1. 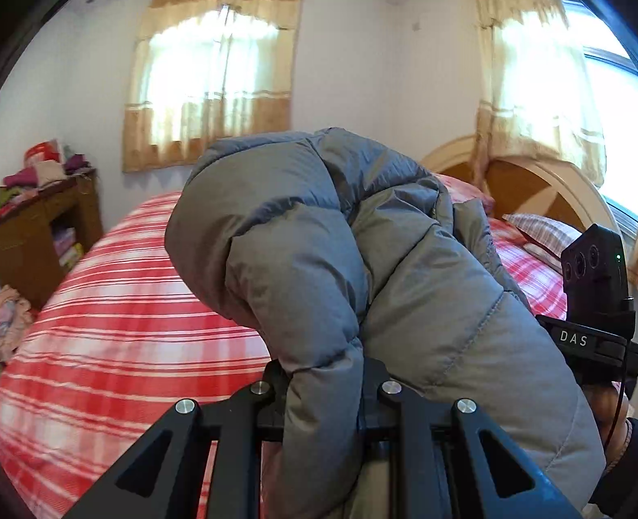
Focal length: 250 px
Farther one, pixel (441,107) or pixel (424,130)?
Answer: Pixel (424,130).
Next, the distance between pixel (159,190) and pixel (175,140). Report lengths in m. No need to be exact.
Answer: 0.4 meters.
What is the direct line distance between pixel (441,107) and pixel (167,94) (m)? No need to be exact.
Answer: 2.1 meters.
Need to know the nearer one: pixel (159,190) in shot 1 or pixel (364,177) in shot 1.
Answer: Pixel (364,177) in shot 1.
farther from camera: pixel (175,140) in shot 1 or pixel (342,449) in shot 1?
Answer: Pixel (175,140) in shot 1.
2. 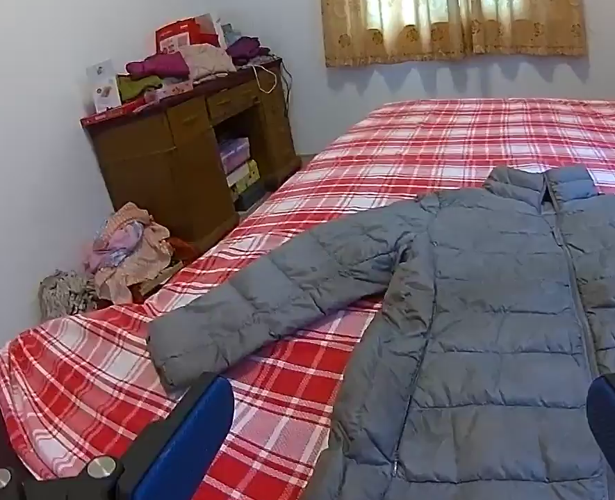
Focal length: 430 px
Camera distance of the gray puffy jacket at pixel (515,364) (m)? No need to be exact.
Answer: 0.4 meters.
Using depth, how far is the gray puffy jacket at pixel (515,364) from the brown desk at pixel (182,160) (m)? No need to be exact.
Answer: 1.8 meters.
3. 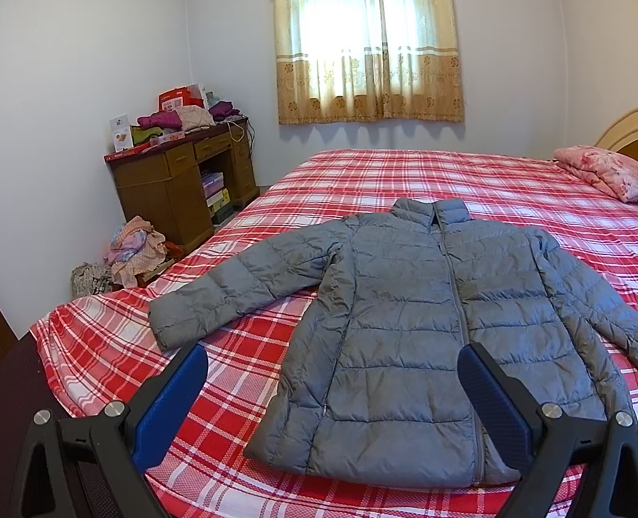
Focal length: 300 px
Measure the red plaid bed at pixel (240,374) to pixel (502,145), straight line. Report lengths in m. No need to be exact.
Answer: 2.4 meters.
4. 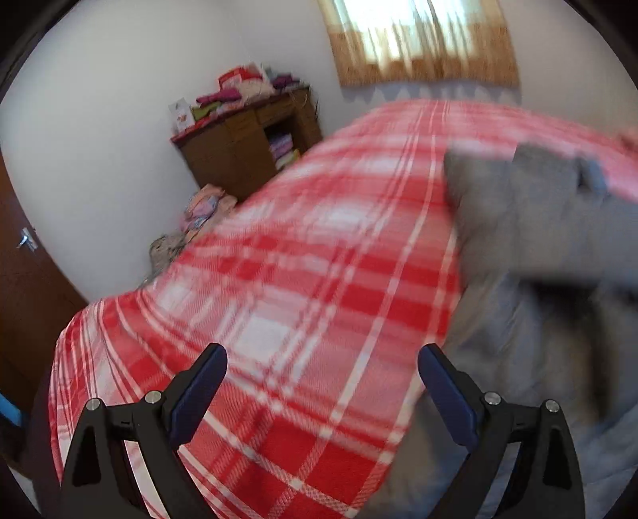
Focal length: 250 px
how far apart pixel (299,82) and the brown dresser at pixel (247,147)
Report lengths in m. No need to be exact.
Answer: 0.9 meters.
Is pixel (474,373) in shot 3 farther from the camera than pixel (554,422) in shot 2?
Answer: Nope.
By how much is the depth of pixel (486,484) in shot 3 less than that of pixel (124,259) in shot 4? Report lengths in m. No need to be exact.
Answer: 1.1 meters.
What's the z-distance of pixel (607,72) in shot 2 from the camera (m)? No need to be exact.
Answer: 1.7 meters.
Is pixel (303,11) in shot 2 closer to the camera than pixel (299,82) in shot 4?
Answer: Nope.
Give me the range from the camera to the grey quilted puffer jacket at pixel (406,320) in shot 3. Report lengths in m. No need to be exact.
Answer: 0.4 meters.
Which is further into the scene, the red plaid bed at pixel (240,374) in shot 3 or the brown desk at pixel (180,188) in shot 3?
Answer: The brown desk.
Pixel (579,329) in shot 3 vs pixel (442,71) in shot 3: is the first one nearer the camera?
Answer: Yep.
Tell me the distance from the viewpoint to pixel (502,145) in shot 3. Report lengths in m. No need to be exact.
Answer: 1.9 meters.
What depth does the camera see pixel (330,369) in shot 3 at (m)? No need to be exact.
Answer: 0.4 meters.
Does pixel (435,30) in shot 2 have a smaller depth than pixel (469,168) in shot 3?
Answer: Nope.
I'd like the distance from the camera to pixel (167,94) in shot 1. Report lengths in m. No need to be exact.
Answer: 1.4 meters.
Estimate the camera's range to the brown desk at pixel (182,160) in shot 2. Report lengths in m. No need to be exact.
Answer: 1.9 meters.
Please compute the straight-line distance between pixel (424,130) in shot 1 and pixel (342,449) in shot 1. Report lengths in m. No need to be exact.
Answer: 2.1 meters.
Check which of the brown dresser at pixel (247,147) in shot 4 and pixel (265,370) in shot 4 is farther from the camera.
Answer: The brown dresser at pixel (247,147) in shot 4.
